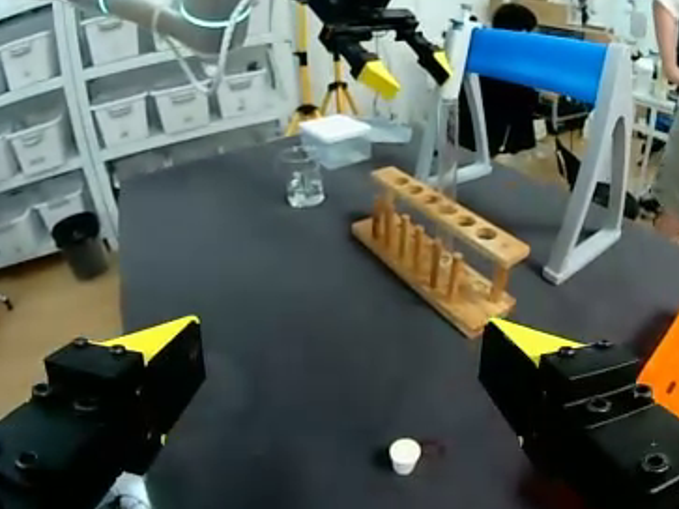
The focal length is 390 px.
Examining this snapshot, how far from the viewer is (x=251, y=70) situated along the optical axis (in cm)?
189.6

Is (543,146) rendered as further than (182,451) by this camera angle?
Yes

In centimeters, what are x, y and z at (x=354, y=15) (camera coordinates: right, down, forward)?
(1.6, -25.7, 37.2)

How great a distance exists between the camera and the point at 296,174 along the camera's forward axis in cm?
58.9

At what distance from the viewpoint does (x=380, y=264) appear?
1.607ft

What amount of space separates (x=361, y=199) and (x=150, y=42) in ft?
5.32

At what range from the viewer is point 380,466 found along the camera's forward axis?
27.5 cm

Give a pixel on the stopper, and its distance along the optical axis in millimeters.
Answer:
(406, 455), 256 millimeters

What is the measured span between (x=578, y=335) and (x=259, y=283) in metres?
0.37

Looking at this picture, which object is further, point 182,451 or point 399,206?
point 399,206

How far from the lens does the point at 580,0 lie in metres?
3.42

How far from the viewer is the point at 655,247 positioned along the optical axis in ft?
1.43

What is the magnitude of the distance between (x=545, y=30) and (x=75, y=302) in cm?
297.2

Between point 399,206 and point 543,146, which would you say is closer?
point 399,206

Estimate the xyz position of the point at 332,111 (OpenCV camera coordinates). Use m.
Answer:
(-0.052, -0.963, 2.544)

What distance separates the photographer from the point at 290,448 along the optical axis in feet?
0.96

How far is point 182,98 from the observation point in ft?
5.55

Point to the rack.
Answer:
[442,244]

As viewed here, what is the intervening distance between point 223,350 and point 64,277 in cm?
186.5
